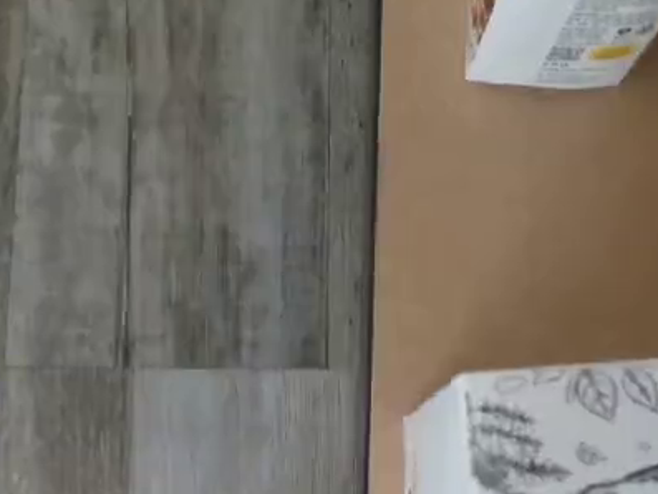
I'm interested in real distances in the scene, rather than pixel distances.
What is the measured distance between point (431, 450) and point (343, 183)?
0.227 metres

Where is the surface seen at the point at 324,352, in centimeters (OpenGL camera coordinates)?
(-0.2, -4.5, -42.7)

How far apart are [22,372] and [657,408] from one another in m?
0.317

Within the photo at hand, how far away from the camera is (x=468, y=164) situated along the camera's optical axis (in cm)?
36.8

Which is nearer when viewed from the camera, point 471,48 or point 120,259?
point 471,48

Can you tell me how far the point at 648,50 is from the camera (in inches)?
14.81

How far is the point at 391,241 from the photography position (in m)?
0.364

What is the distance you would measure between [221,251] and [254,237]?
1.5 centimetres

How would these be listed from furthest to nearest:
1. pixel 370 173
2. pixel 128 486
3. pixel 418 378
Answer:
pixel 370 173
pixel 128 486
pixel 418 378

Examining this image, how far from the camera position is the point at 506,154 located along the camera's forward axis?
14.51 inches

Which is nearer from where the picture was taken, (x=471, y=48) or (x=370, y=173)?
(x=471, y=48)

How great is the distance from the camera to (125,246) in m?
0.437

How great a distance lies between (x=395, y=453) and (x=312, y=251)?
120 millimetres

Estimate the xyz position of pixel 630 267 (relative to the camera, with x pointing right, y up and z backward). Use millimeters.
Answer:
(110, -7, -359)

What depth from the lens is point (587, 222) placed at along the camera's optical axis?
1.189ft

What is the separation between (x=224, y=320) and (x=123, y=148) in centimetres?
8.8

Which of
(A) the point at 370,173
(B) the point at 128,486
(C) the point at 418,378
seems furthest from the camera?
(A) the point at 370,173

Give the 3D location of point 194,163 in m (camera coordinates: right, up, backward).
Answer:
(-0.059, 0.036, -0.446)

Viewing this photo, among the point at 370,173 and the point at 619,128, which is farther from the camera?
the point at 370,173

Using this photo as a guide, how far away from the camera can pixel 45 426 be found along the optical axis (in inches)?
16.54

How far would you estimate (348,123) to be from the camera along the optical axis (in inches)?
17.71

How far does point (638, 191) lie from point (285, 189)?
6.08 inches

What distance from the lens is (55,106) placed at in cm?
45.1
